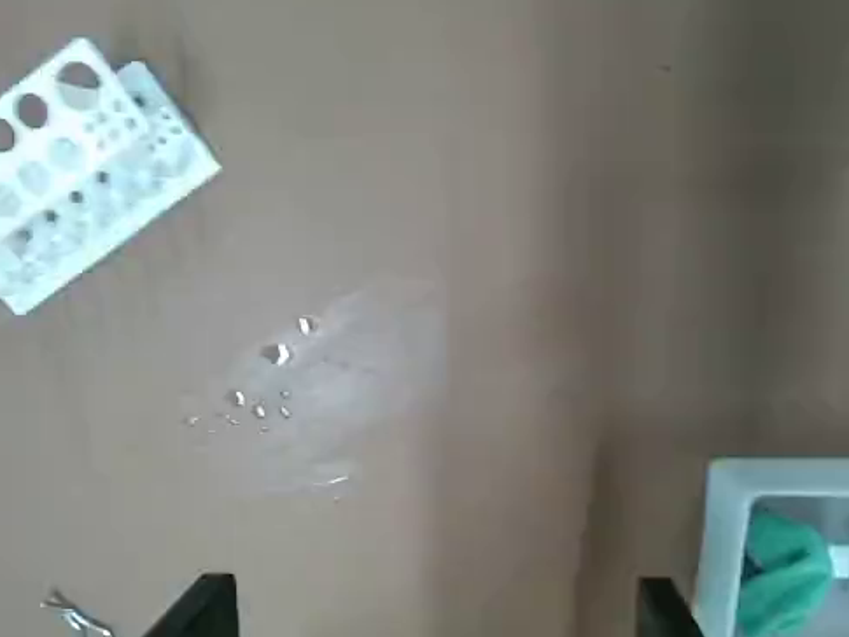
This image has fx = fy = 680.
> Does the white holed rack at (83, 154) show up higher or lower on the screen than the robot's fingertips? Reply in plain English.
In the photo, the white holed rack at (83, 154) appears higher than the robot's fingertips.
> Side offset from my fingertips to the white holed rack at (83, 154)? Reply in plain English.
26.6 cm to the left to line up with the white holed rack.
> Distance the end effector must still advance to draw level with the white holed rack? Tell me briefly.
32.1 cm more.
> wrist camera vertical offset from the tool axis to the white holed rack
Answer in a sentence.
Nudge it 15.5 cm up.
